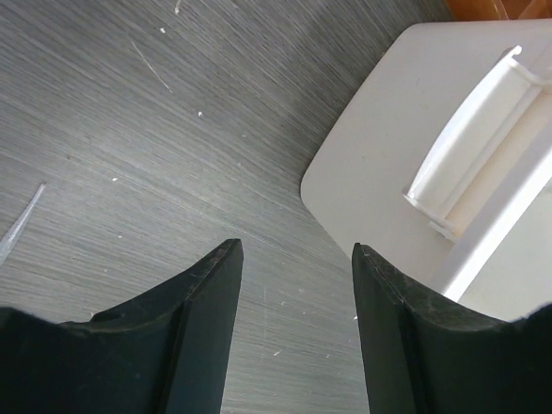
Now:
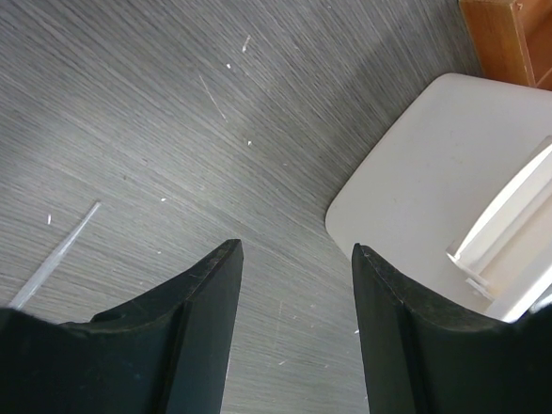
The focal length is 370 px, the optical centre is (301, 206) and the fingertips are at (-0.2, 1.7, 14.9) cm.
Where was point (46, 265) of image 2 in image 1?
out of view
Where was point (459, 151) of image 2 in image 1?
[423, 99]
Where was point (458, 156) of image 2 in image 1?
[423, 104]
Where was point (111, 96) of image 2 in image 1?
[37, 69]
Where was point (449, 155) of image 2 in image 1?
[414, 105]
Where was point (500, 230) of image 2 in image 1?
[465, 168]
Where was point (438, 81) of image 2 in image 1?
[404, 34]
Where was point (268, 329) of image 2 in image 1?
[255, 317]
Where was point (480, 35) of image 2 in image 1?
out of view
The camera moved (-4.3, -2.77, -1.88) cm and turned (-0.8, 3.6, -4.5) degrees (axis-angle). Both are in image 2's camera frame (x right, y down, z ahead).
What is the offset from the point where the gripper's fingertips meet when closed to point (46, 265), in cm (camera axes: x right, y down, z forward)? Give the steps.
Same point in image 1: out of view, so can't triangulate
Depth ~ 24.2 cm
Right of the camera ~ -16.9 cm
Down from the camera ~ 3.9 cm
From the fingertips = (right, down, depth) - fingertips = (-16.9, 3.9, 24.2) - (-0.2, 1.7, 14.9) = (-16.7, 2.2, 9.3) cm
Between the fingers? no
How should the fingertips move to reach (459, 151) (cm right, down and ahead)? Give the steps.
Same point in image 1: (423, 99)
Lens distortion: small
With the camera's turn undone = (423, 99) rotated by (0.8, -3.6, 4.5) degrees = (406, 104)
Parallax in x = 406 - 459 = -53 px
Pixels from centre = 406 - 301 = 105 px
Depth = (focal length * move right - pixels from centre * move ahead) / parallax = (370 * (-4.3) - 105 * (-1.88)) / (-53) = (-1591 - (-197.4)) / (-53) = -1393.6 / (-53) = 26.3 cm
Right of the camera = (x - centre x) * depth / focal length = (459 - 301) * 26.3 / 370 = 11.2 cm
Down from the camera = (y - centre y) * depth / focal length = (151 - 206) * 26.3 / 370 = -3.9 cm
From the fingertips = (right, down, depth) - fingertips = (11.2, -3.9, 26.3) - (-0.2, 1.7, 14.9) = (11.4, -5.6, 11.4) cm
Between the fingers? no
